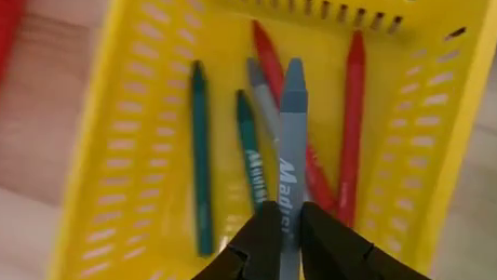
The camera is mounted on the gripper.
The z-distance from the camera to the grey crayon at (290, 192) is 10.2 cm.
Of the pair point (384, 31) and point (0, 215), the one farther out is point (0, 215).
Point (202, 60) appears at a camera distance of 16.6 cm.
